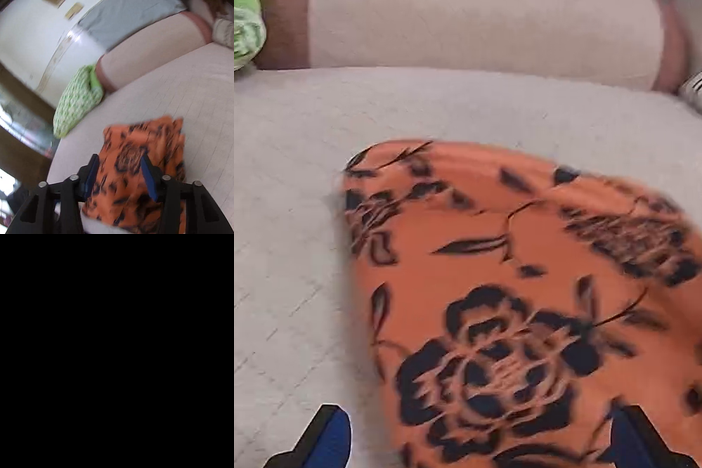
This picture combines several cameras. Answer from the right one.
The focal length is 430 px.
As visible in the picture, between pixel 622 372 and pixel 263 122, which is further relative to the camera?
pixel 263 122

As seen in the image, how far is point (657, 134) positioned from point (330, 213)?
473 millimetres

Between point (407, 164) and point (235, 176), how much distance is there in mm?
168

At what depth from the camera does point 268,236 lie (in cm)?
28.8

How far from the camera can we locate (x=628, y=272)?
0.715 ft

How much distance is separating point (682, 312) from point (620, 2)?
0.721 meters

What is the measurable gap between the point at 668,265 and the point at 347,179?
0.749 feet

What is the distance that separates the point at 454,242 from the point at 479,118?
12.12 inches

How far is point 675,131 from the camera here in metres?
0.600

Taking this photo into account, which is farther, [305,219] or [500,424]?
[305,219]

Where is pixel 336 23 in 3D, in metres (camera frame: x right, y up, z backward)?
(-0.196, 0.325, -0.576)

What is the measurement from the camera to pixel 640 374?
16.3 centimetres

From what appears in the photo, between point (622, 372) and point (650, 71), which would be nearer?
point (622, 372)

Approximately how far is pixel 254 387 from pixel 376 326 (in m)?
0.081

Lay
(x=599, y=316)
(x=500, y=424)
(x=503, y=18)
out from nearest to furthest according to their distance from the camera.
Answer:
1. (x=500, y=424)
2. (x=599, y=316)
3. (x=503, y=18)

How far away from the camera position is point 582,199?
28.6 centimetres

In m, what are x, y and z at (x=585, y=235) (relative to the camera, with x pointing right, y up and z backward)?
(0.067, 0.000, -0.242)

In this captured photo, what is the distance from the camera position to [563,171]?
0.301 metres

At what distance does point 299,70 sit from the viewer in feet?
1.848

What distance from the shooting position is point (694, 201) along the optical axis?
0.439 m

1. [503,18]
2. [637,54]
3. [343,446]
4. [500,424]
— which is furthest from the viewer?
[637,54]

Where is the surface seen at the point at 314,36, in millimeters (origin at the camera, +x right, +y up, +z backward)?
(-229, 306, -576)

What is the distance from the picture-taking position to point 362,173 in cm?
30.4
